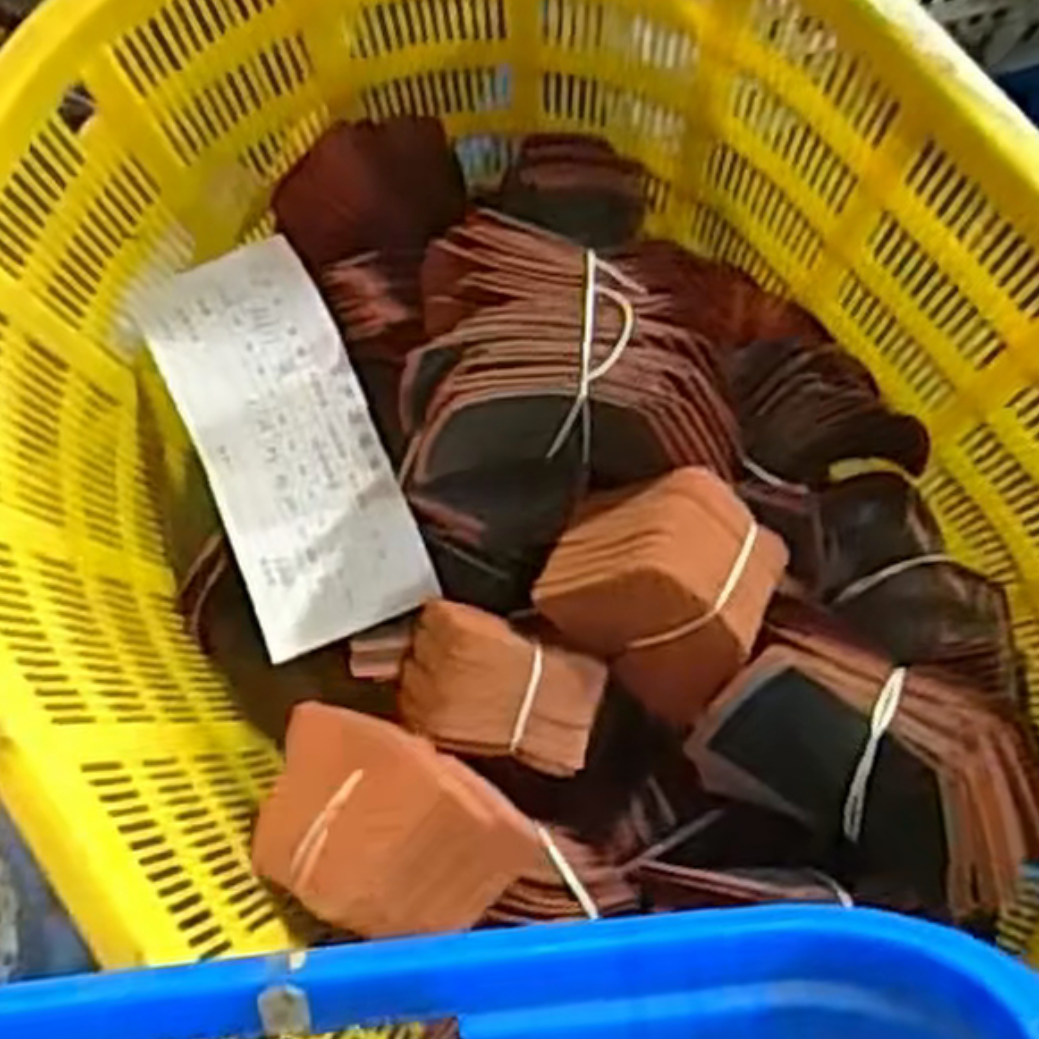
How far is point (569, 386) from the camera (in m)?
0.639
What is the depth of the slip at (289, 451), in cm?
72.5
